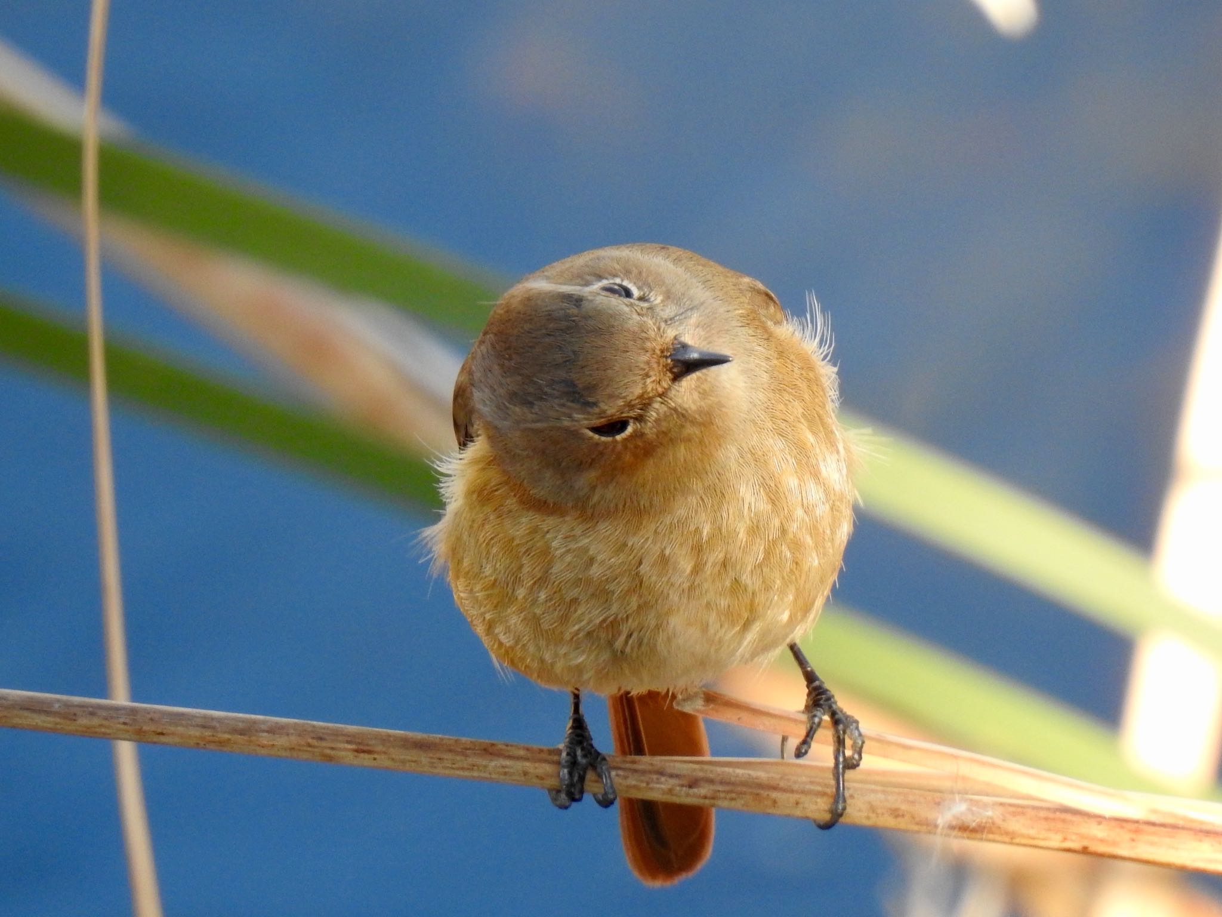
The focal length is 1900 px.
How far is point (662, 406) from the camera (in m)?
0.24
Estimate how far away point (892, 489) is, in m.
0.27
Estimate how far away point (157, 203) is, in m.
0.26
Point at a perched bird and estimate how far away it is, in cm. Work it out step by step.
Position in the image: (645, 508)
Endpoints: (626, 245), (670, 880)
Size in pixels = √((670 − 626)² + (880 − 245)²) = 637 px
Real size ≈ 8.7 cm
Distance from the camera = focal length × real size / size in pixels = 1900 × 8.7 / 637 = 25.9 cm
